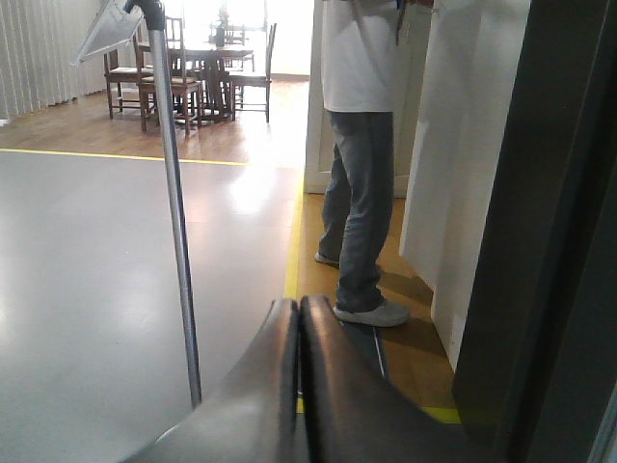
distance from camera to the grey floor @ column 86, row 288:
6.3 feet.
the standing person @ column 361, row 145 depth from viewpoint:
4.9 feet.
the grey floor @ column 86, row 288 → the standing person @ column 361, row 145 length:
4.1 feet.
deeper of the spot at column 208, row 226 and the spot at column 375, row 253:
The spot at column 208, row 226.
